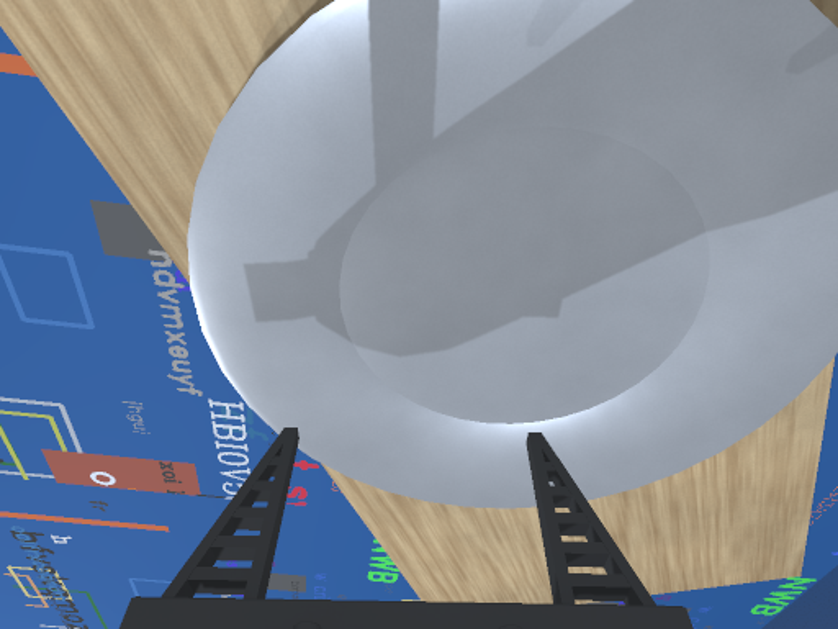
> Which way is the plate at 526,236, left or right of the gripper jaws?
right
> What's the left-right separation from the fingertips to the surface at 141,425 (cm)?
12.3 cm left
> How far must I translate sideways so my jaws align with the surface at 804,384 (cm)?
14.1 cm right
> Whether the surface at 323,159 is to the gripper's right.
no
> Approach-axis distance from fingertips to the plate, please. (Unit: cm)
about 6.5 cm
